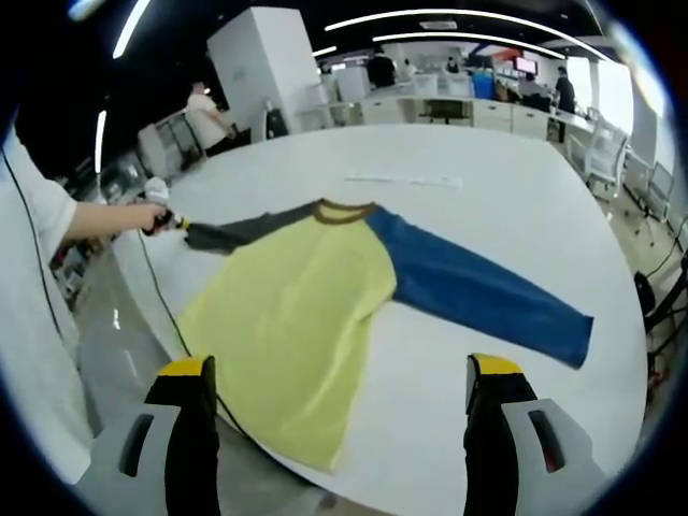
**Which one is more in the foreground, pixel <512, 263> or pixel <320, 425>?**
Pixel <320, 425> is nearer the lens.

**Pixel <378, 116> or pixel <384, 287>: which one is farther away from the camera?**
Pixel <378, 116> is the farther one.

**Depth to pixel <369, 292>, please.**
It's 11.6 inches away.

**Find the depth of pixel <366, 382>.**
It's about 8.8 inches away.

